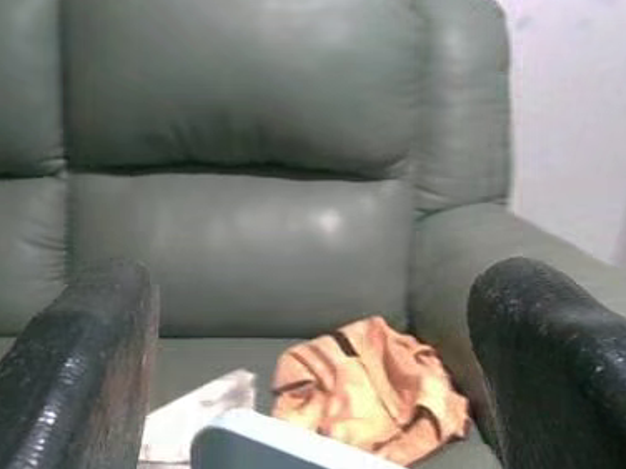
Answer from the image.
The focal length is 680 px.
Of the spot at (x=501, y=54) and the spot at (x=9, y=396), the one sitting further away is the spot at (x=501, y=54).
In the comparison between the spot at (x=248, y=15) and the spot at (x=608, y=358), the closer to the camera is the spot at (x=608, y=358).
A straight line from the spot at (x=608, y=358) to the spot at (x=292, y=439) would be 40 centimetres long.
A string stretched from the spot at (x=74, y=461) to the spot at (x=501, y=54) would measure 114 centimetres.
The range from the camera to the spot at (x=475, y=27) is 109 centimetres.
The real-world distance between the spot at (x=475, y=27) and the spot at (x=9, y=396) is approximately 112 centimetres.
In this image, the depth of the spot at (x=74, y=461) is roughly 6 centimetres.
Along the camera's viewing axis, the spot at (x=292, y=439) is 45 centimetres out.
